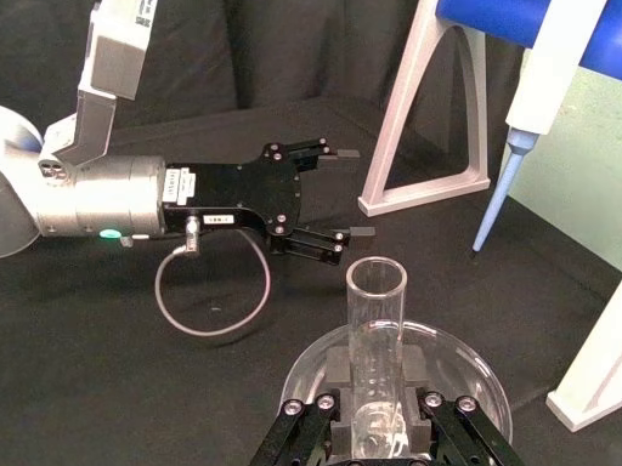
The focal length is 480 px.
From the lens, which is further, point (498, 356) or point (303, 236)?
point (498, 356)

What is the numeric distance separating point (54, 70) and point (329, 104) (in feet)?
1.300

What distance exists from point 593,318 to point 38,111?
716 millimetres

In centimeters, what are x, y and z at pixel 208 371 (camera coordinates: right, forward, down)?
(-7.4, 35.8, 10.1)

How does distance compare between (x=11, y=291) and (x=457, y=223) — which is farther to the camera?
(x=457, y=223)

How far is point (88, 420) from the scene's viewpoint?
13.01 inches

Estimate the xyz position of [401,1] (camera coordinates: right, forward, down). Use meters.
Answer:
(0.142, 0.728, -0.364)

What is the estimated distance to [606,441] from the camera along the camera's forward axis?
0.306 meters

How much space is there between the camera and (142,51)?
0.228m

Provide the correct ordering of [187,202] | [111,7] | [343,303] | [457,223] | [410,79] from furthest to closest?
[457,223], [410,79], [343,303], [187,202], [111,7]

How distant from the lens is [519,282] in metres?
0.434

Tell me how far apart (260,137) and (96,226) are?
39.0 cm

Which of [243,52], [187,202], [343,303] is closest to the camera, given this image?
[187,202]

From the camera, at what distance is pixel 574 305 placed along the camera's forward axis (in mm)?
410

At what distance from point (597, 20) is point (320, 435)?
28.3cm

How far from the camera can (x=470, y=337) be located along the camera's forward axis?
15.16 inches

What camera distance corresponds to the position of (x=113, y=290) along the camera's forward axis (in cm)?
43.0

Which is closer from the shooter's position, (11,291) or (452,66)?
(11,291)

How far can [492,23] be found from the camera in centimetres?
35.6

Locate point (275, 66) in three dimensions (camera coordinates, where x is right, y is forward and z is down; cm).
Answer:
(-5.6, 75.3, -26.6)

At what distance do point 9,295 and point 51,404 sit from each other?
5.34 inches

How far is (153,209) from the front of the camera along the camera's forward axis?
0.326m

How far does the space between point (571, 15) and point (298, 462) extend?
0.278 metres
